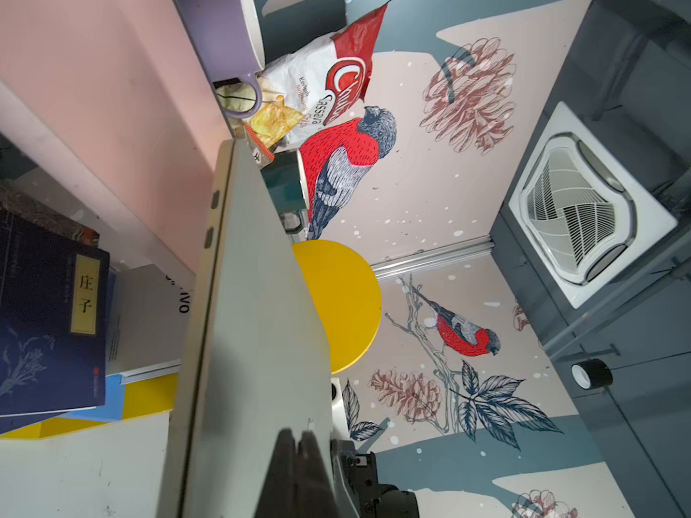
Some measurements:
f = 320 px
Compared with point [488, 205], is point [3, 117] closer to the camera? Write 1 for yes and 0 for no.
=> 1
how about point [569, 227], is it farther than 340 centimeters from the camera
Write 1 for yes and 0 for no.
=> 0
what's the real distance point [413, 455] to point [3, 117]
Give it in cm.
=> 86.2
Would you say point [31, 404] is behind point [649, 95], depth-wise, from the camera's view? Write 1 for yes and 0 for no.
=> 0
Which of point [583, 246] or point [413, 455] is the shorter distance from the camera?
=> point [413, 455]
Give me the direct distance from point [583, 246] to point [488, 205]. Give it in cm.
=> 186.2
